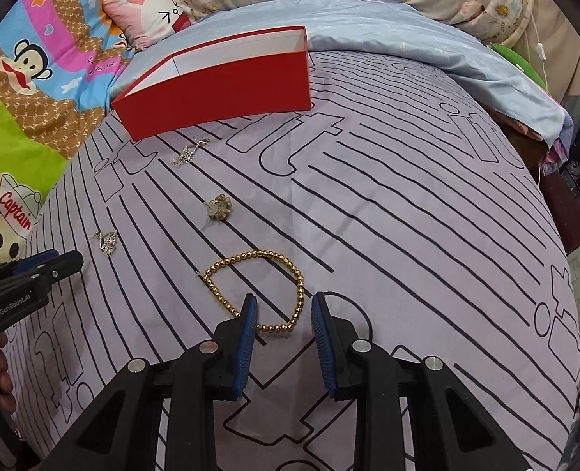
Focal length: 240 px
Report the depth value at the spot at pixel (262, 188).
The range from the camera to the spot at pixel (262, 188) is 17.5 cm.

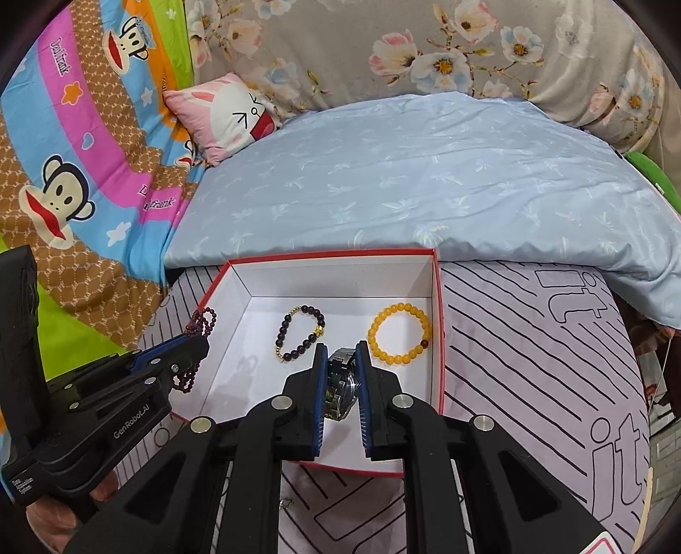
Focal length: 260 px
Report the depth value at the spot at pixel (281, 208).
The range from the camera to the spot at pixel (281, 208) is 39.8 cm.

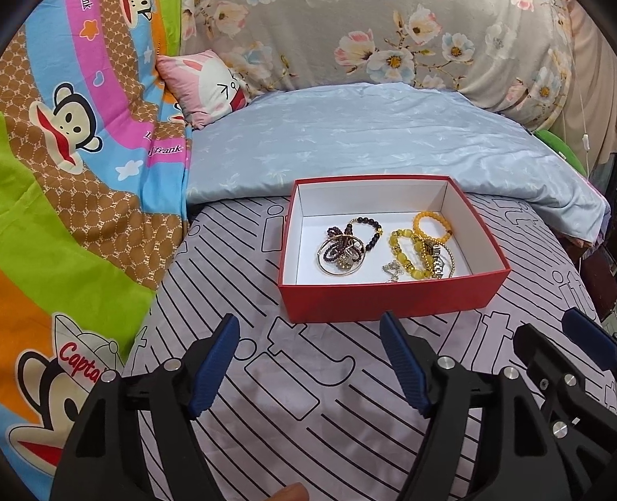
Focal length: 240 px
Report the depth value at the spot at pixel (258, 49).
The range from the camera to the spot at pixel (258, 49) is 76.4 cm.

